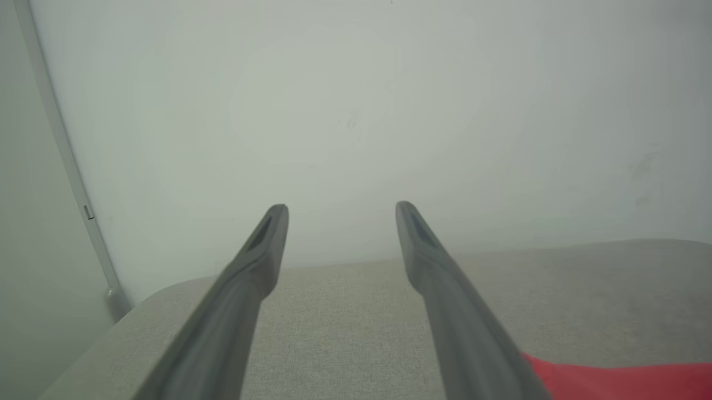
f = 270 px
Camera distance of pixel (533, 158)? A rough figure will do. The distance from the camera to pixel (533, 158) comes out to 648 millimeters.
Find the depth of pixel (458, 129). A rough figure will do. The camera depth at pixel (458, 129) is 623 millimeters.
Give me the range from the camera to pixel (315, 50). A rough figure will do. Pixel (315, 50) sits 571 millimeters from the camera.
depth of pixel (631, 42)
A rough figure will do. The distance from the camera to pixel (631, 42) is 581 millimeters.
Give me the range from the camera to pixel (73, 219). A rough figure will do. In this image, the depth of pixel (73, 219) is roughly 605 millimeters.
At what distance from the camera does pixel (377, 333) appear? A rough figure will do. Pixel (377, 333) has a depth from the camera of 332 millimeters.
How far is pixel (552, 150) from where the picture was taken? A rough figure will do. The camera sees pixel (552, 150) at a depth of 645 millimeters.
